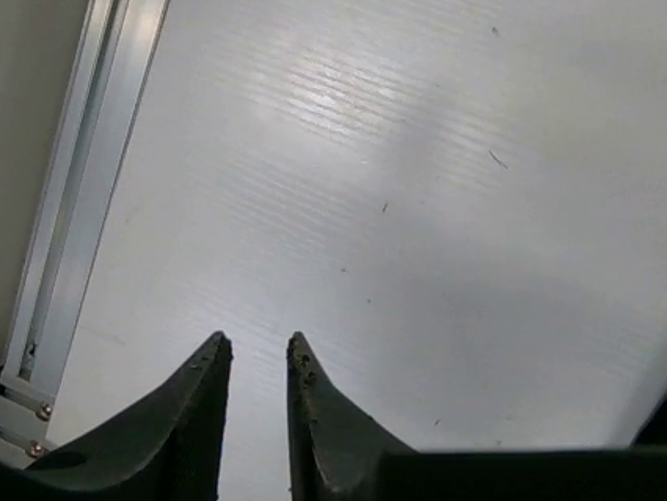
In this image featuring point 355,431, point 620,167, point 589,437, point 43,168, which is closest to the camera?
point 355,431

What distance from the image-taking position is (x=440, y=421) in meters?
0.319

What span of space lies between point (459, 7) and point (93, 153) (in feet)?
0.646

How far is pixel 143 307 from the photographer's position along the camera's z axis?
1.079 feet

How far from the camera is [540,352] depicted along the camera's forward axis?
0.306 m

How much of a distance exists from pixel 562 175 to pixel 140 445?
253 mm

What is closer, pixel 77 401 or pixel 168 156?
pixel 168 156

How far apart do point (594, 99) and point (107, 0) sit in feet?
0.771

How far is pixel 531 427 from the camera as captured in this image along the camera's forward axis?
0.313 metres

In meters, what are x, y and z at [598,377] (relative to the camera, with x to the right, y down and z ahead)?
(0.127, 0.061, 0.304)

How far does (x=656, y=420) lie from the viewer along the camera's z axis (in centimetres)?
30.0

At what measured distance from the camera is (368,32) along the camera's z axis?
0.288m

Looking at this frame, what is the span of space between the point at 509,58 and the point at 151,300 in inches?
8.41

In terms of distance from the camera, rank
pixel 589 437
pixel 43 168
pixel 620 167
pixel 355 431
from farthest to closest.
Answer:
1. pixel 43 168
2. pixel 589 437
3. pixel 620 167
4. pixel 355 431

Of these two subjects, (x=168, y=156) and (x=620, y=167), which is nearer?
(x=620, y=167)

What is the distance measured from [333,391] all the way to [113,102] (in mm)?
260

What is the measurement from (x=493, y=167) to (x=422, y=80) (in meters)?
0.051

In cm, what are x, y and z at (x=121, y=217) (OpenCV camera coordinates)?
(-11.3, -1.8, 32.1)

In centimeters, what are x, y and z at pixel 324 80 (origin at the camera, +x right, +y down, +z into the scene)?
(-0.5, -8.0, 29.4)

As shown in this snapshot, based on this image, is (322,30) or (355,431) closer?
(355,431)

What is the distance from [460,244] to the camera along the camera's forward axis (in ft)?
0.987

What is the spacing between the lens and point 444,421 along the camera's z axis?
1.046 ft

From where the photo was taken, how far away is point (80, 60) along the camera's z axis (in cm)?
31.3
